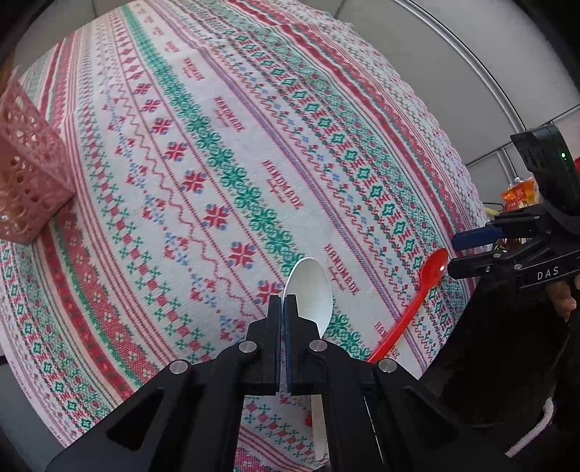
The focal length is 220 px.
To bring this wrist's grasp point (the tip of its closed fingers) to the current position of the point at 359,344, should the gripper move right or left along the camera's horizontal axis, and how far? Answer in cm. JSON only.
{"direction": "right", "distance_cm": 5.5}

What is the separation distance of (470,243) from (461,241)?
0.038ft

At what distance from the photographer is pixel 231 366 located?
0.07m

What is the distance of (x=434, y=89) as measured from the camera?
446 millimetres

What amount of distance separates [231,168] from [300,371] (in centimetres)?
12.5

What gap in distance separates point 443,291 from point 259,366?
0.646 ft

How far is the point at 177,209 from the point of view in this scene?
0.13 metres

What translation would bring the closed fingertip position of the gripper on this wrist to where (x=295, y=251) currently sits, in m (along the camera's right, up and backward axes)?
(0.008, 0.031, -0.011)

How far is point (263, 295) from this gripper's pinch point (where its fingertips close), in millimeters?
13

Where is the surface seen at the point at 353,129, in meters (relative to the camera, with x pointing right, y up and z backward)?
(0.062, 0.102, -0.172)

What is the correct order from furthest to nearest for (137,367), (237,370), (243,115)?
1. (243,115)
2. (137,367)
3. (237,370)

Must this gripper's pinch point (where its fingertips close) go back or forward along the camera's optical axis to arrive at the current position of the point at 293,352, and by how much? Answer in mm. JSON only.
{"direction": "back", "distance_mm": 53}

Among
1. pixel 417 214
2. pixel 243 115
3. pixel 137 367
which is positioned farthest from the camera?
pixel 417 214

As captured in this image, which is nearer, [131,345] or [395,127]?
[131,345]

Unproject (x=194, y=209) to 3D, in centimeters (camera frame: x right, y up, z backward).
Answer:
(-5.5, 2.2, -13.0)

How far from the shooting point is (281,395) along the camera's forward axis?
12.3 centimetres

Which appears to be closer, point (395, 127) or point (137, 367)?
point (137, 367)

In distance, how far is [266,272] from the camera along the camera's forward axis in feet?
0.44

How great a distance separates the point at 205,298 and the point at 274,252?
0.05m

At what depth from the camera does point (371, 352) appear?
145mm

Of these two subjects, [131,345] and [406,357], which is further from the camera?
[406,357]

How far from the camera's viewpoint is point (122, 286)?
110 millimetres

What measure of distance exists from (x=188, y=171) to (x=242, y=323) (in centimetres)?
10.3

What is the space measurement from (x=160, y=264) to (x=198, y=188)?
2.11 inches

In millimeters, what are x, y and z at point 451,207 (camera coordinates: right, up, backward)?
(189, 42, -196)

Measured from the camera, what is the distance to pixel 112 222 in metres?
0.11

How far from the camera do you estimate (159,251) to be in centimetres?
12.0
